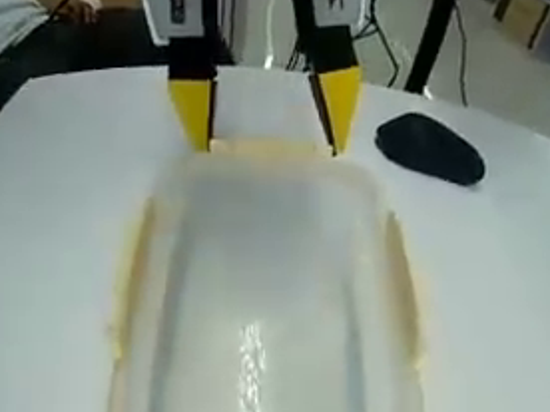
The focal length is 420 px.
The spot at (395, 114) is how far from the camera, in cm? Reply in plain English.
Looking through the camera, the spot at (395, 114) is about 42.8 cm away.
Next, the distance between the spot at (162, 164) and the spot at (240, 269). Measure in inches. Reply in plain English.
As the crow flies, the spot at (162, 164) to the spot at (240, 269) is 5.6 in.
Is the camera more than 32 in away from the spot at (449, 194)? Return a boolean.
False
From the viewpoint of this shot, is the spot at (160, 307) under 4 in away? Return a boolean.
False
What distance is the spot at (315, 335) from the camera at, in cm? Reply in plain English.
The z-distance from the camera to the spot at (315, 335) is 19.8 cm.
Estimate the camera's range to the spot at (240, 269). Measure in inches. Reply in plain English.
The spot at (240, 269) lies at roughly 8.7 in from the camera.
